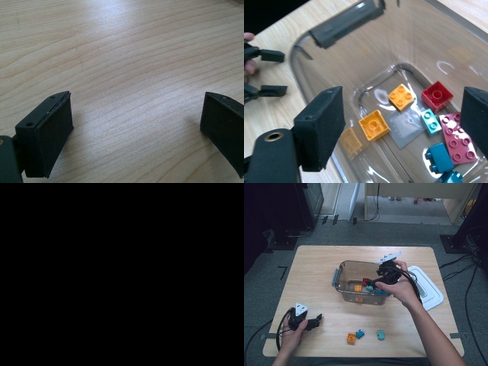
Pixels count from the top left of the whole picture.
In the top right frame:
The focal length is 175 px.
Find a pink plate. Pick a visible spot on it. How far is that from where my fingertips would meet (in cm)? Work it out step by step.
Where the fingertips would meet: pixel (401, 96), depth: about 11.2 cm
Pink plate: pixel (458, 138), depth: about 22.2 cm
Ahead = object depth - fingertip depth = 22.2 - 11.2 = 11.0 cm
Right of the fingertips: about 8.2 cm
Down from the fingertips: about 6.0 cm
Total distance = sqrt(ahead^2 + right^2 + down^2) = sqrt(11.0^2 + 8.2^2 + 6.0^2) = 15.0 cm
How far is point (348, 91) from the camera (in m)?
0.298
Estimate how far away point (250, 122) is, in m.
0.304
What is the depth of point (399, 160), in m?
0.236
